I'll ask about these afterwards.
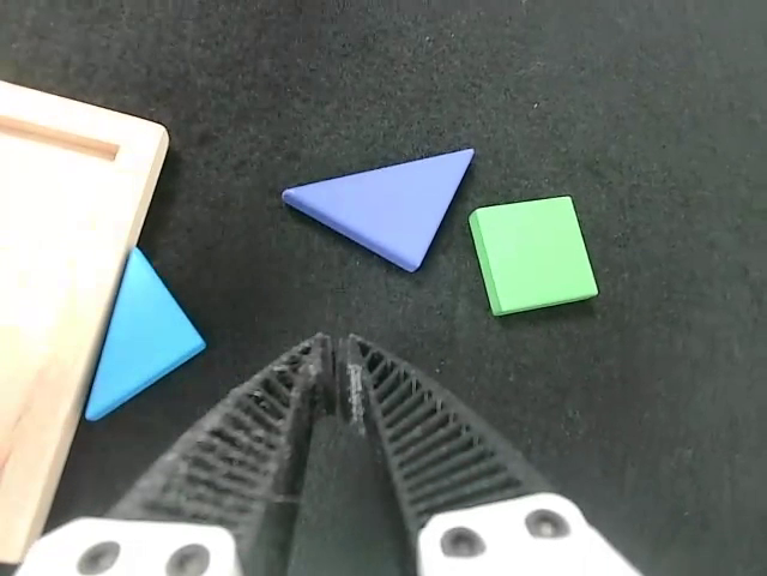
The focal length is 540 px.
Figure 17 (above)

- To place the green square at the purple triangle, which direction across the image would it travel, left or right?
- Left.
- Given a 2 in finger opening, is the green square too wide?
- No.
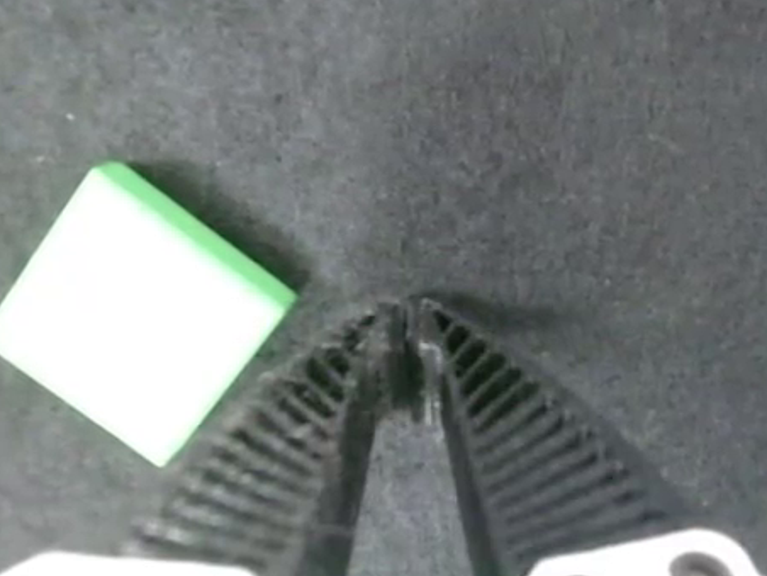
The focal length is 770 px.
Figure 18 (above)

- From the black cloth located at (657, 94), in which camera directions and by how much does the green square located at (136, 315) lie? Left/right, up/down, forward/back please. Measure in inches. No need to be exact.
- Left: 3 in, down: 1 in, forward: 0 in.
